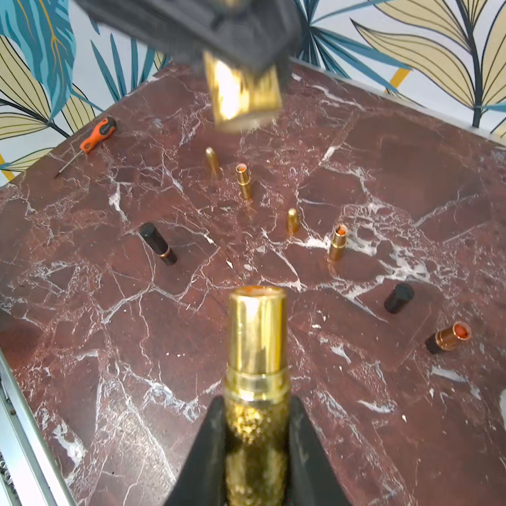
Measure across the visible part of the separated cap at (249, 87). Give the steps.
Real size ≈ 2.0 cm
Endpoints: (209, 93), (279, 83)
Size in the image = √((279 − 209)² + (93 − 83)²) = 71 px
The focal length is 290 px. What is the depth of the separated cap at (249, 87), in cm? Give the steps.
Depth = focal length × real size / size in the image = 290 × 2.0 / 71 = 8.2 cm
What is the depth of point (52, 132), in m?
0.643
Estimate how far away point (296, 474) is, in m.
0.067
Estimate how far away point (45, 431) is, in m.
0.346
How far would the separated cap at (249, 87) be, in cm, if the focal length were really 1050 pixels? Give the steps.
Depth = focal length × real size / size in the image = 1050 × 2.0 / 71 = 29.6 cm
